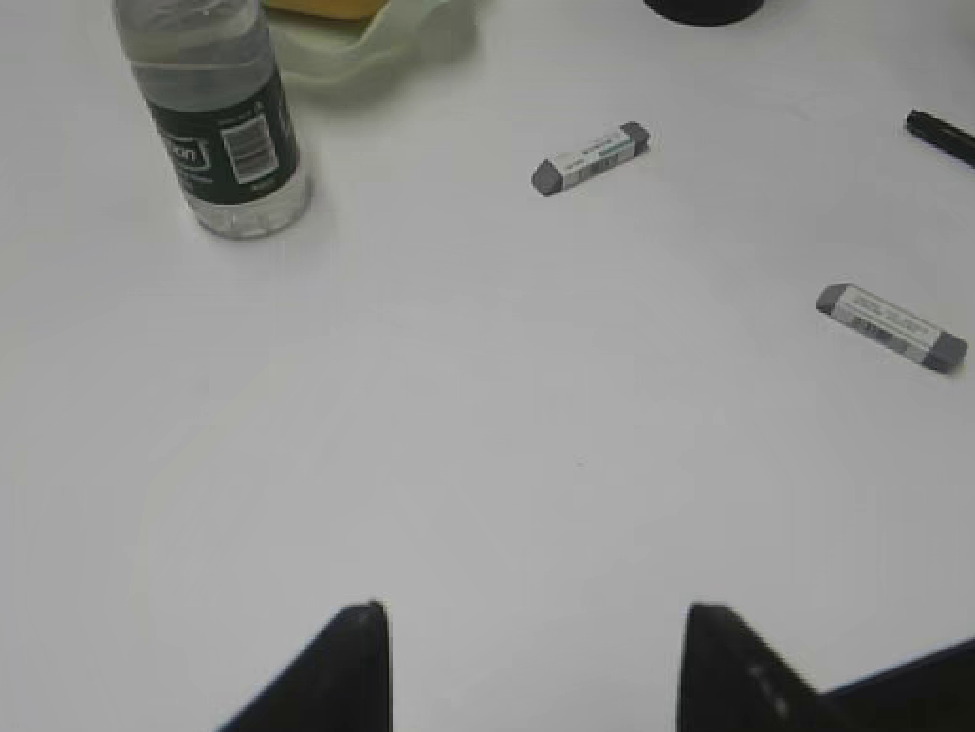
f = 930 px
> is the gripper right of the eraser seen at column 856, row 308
no
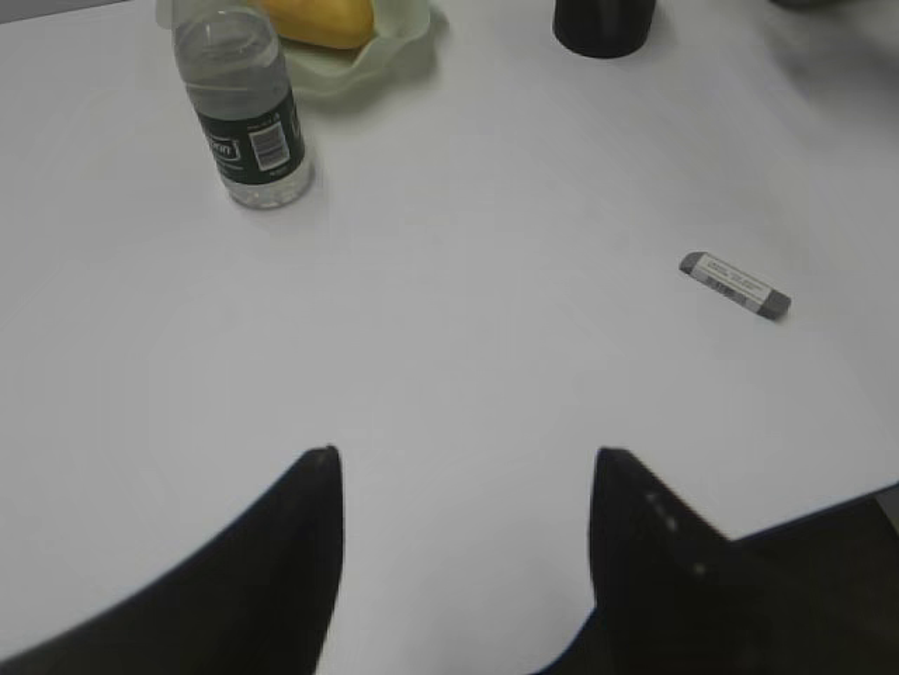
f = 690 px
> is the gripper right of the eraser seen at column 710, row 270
no
